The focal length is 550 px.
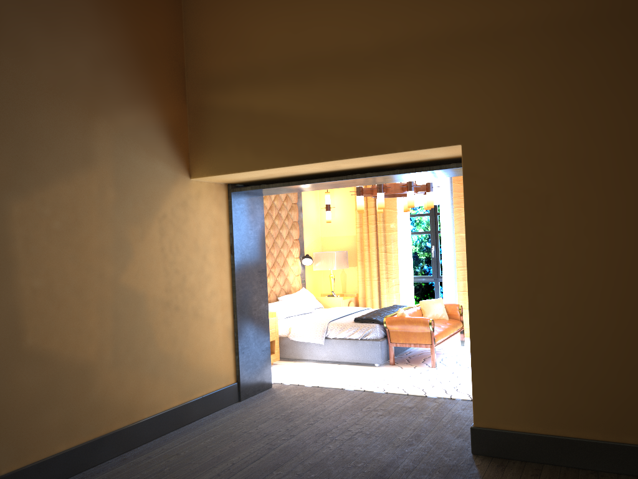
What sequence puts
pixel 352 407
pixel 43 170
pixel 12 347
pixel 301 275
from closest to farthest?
pixel 12 347, pixel 43 170, pixel 352 407, pixel 301 275

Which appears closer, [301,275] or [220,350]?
[220,350]

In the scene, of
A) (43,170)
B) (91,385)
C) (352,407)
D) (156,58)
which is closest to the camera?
(43,170)

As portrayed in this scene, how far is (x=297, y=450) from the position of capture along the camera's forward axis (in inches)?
164

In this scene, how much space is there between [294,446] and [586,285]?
2.40m

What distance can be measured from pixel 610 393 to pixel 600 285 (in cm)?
68

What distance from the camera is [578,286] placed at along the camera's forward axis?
3592 mm

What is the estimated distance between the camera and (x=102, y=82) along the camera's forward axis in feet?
13.9

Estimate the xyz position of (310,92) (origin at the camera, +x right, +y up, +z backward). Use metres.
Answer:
(-0.07, 1.28, -4.47)

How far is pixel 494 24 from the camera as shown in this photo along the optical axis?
3.79m

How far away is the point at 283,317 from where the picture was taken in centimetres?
764

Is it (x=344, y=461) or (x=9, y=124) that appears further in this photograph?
(x=344, y=461)

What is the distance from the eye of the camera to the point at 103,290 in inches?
164

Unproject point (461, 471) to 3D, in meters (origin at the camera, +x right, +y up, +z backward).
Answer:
(0.94, -1.45, -3.64)

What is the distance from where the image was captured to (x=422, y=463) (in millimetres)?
3819

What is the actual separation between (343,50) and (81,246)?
8.13 feet

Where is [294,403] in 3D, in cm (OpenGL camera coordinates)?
(-24, -149, -543)

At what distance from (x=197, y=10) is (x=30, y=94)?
6.23 feet

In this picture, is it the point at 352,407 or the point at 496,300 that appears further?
the point at 352,407

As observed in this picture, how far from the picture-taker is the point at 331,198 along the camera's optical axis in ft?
32.0

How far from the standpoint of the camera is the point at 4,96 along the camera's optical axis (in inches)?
139

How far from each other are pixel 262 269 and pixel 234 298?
1.85ft

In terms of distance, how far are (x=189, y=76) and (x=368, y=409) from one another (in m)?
3.48
